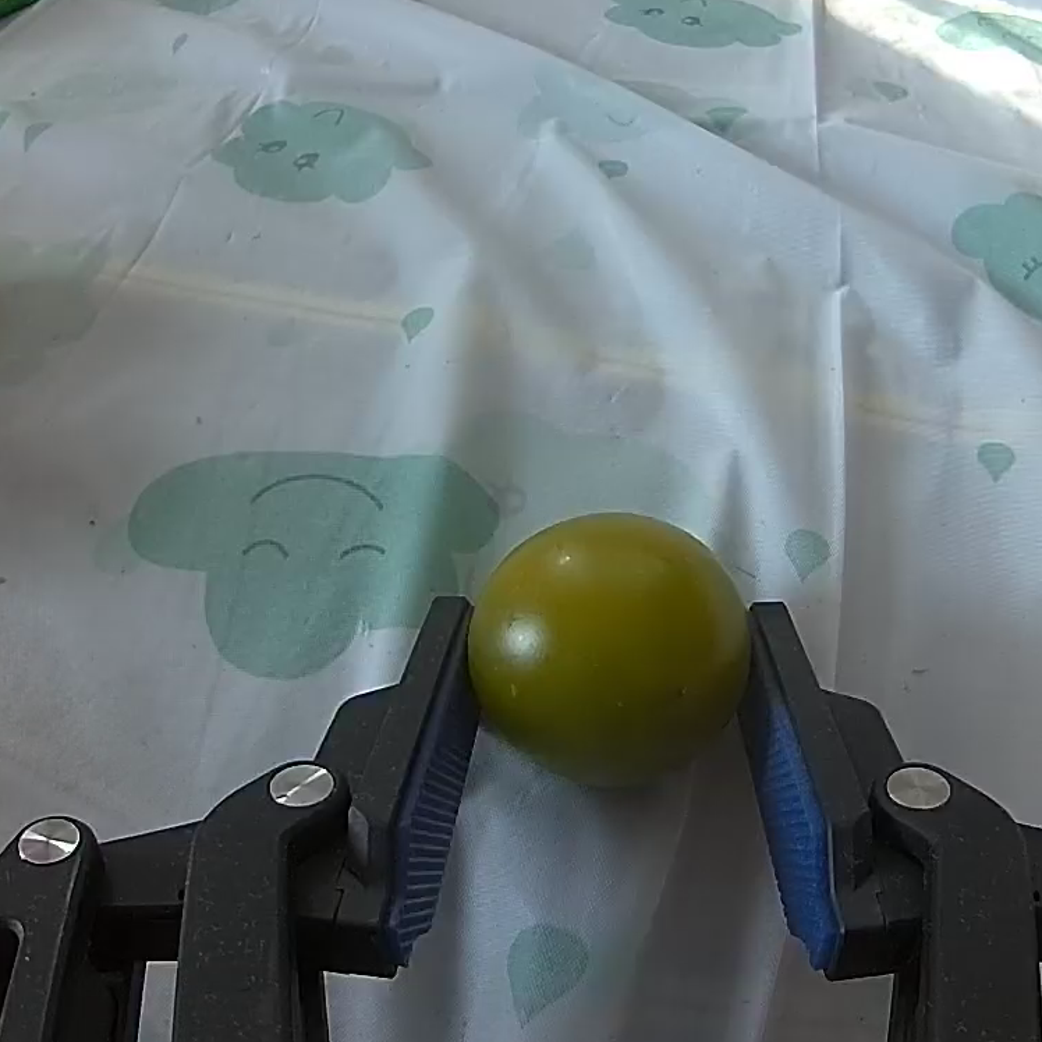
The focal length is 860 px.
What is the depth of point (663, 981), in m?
0.094
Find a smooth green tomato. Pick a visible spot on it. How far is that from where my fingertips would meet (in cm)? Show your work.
Where the fingertips would meet: at (610, 638), depth ≈ 12.9 cm
Smooth green tomato: at (608, 644), depth ≈ 9.6 cm
Forward = object depth - fingertip depth = 9.6 - 12.9 = -3.3 cm
Right of the fingertips ≈ -0.1 cm
Down from the fingertips ≈ -0.9 cm
Total distance = √(forward² + right² + down²) = √((-3.3)² + (-0.1)² + (-0.9)²) = 3.4 cm
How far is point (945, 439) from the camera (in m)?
0.154
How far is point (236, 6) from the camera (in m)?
0.281
